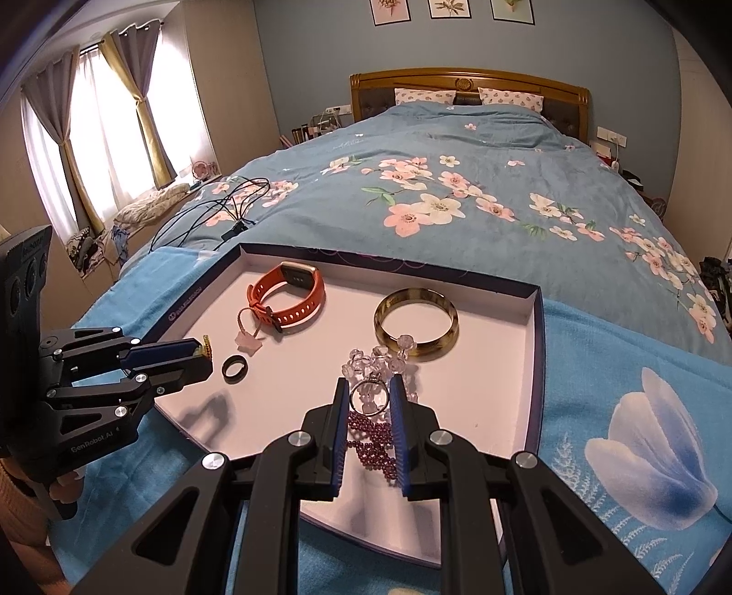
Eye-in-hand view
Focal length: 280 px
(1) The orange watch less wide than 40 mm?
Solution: no
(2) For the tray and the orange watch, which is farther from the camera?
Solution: the orange watch
